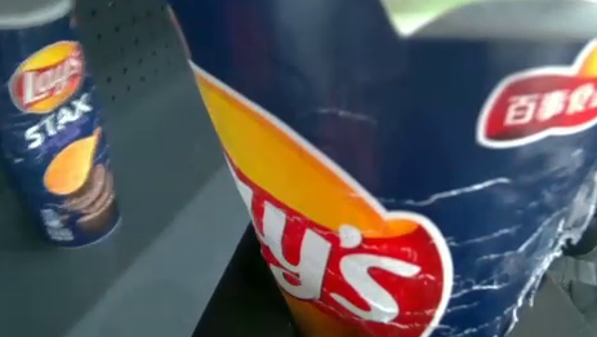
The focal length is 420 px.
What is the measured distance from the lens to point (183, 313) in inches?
13.25

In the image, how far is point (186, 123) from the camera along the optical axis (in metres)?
0.514

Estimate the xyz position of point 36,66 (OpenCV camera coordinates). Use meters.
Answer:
(-0.147, -0.057, 0.253)

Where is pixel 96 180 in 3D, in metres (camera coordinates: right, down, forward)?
(-0.153, 0.009, 0.336)

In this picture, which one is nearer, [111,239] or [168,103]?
[111,239]

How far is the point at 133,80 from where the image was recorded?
52.4cm

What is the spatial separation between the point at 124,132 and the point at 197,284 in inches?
8.44

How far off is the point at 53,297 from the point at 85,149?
0.118 metres

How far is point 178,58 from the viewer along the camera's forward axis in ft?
1.935

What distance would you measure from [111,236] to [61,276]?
0.164ft

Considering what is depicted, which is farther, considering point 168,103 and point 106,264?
point 168,103

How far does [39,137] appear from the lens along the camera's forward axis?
282 mm

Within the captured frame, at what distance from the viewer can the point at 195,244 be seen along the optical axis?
0.387 meters

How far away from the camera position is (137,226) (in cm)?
39.4

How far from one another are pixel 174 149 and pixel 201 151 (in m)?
0.029

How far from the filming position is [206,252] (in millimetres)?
383

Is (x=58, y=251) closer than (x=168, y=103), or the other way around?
(x=58, y=251)

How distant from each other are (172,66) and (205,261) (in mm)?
312

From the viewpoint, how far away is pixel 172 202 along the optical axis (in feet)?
1.383

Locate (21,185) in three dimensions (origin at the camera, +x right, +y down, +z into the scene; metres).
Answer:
(-0.190, 0.012, 0.307)

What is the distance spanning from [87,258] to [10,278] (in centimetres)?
5.2
